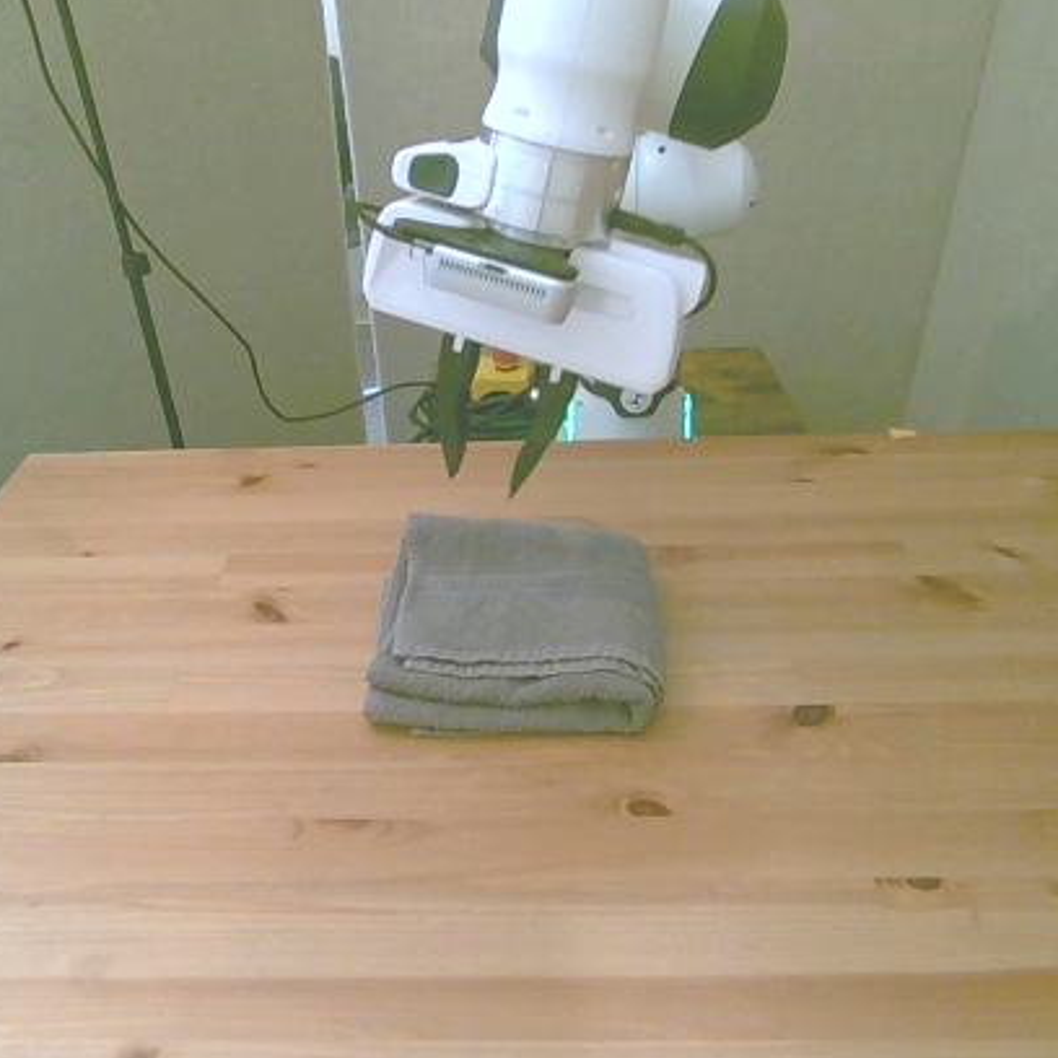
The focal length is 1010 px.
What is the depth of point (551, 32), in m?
0.516
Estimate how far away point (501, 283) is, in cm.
60.4
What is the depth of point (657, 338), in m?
0.583
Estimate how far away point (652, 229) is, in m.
0.574
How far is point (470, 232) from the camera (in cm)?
59.7
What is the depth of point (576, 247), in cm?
58.0
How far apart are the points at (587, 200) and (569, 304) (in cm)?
6.2
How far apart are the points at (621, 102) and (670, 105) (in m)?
0.082
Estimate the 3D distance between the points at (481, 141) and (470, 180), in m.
0.022
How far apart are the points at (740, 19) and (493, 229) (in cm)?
18.7
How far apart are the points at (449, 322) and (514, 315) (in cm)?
4.4
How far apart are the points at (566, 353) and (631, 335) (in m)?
0.041
